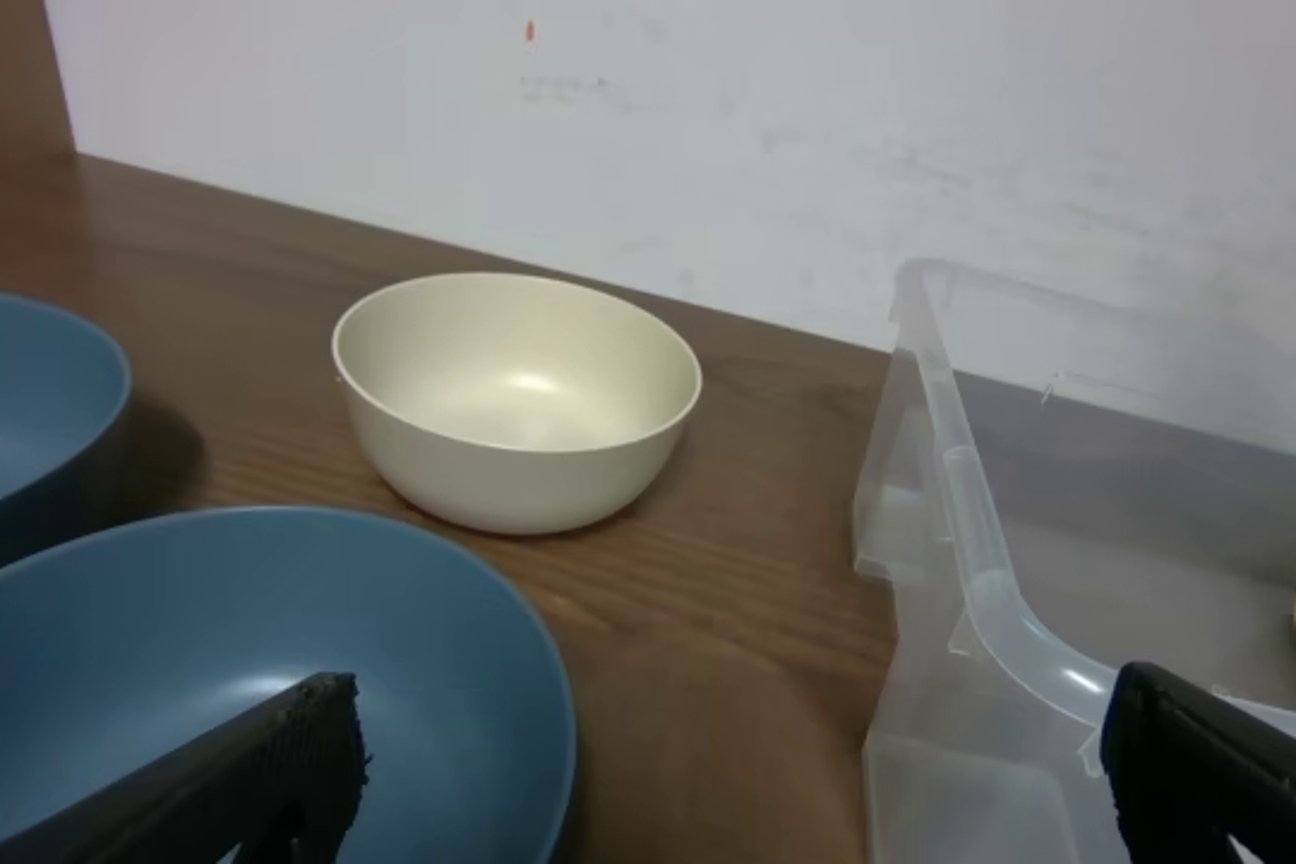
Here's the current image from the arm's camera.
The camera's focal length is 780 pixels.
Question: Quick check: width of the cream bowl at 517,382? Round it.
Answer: Around 6 inches.

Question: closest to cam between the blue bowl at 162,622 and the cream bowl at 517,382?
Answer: The blue bowl.

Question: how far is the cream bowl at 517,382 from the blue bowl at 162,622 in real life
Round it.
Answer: Around 9 inches.

